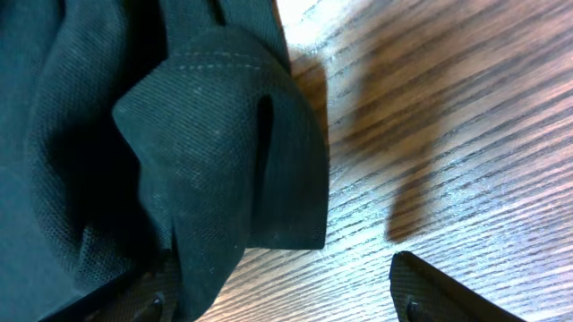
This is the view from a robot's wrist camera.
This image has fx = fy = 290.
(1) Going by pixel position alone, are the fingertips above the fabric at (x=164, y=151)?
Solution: no
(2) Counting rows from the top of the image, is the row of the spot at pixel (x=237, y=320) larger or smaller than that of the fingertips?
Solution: larger
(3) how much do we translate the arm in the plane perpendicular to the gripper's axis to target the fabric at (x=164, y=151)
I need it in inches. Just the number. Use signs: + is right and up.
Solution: (-1.2, 1.7)
